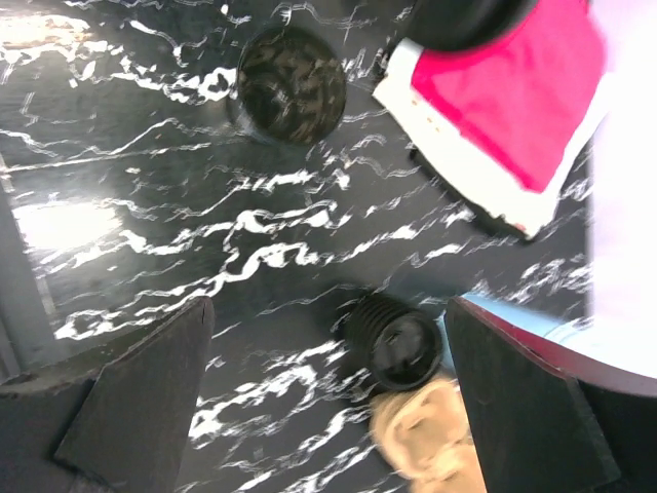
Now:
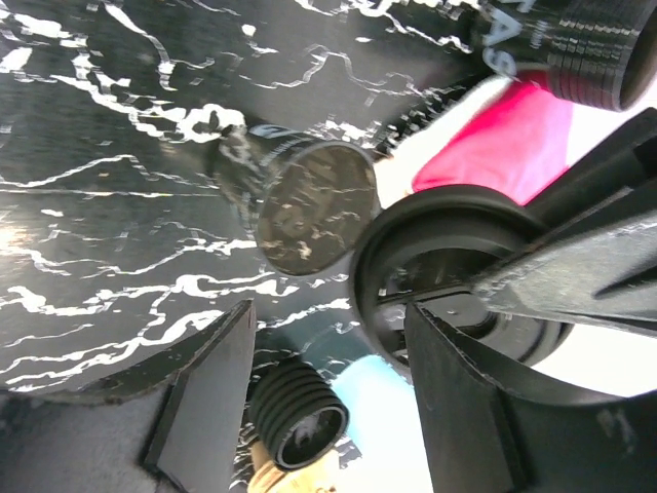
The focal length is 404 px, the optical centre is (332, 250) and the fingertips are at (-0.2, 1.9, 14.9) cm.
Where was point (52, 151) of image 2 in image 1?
[122, 125]
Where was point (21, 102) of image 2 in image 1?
[97, 96]
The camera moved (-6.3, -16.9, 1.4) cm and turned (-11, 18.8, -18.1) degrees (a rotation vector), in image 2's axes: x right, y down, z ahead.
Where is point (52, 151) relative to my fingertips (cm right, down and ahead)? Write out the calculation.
Match in image 1: (122, 125)
Lens distortion: small
Without the rotation = (122, 125) rotated by (11, -18.8, 18.1) degrees = (-38, -129)
Parallax in y = -129 - 151 = -280 px
Pixels from centre = -129 - 250 = -379 px
Depth = (focal length × move down - pixels from centre × move ahead) / parallax = (404 × (-16.9) - (-379) × 1.4) / (-280) = (-6827.6 - (-530.6)) / (-280) = -6297 / (-280) = 22.5 cm
Right of the camera ≈ -15.8 cm
Down from the camera ≈ -5.6 cm
Offset = (right, down, depth) - fingertips = (-15.8, -5.6, 22.5) - (-0.2, 1.9, 14.9) = (-15.6, -7.5, 7.6) cm
Would the fingertips close on that exact spot? no
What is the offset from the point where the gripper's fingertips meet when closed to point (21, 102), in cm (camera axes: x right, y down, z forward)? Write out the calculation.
Match in image 1: (97, 96)
Lens distortion: small
Without the rotation = (97, 96) rotated by (11, -18.8, 18.1) degrees = (-74, -196)
Parallax in y = -196 - 102 = -298 px
Pixels from centre = -196 - 250 = -446 px
Depth = (focal length × move down - pixels from centre × move ahead) / parallax = (404 × (-16.9) - (-446) × 1.4) / (-298) = (-6827.6 - (-624.4)) / (-298) = -6203.2 / (-298) = 20.8 cm
Right of the camera ≈ -16.3 cm
Down from the camera ≈ -7.8 cm
Offset = (right, down, depth) - fingertips = (-16.3, -7.8, 20.8) - (-0.2, 1.9, 14.9) = (-16.1, -9.7, 5.9) cm
Would the fingertips close on that exact spot? no
